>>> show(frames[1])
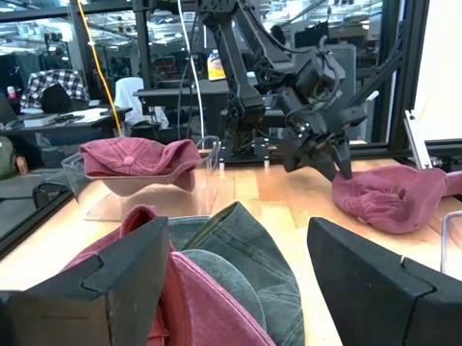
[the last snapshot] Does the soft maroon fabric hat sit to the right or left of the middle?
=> right
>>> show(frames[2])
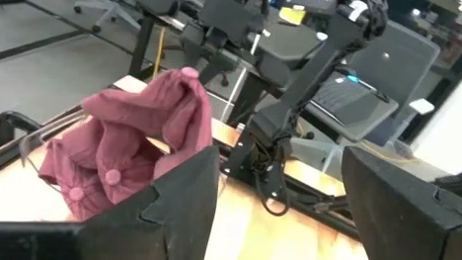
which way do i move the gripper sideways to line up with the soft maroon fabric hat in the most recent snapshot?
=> left
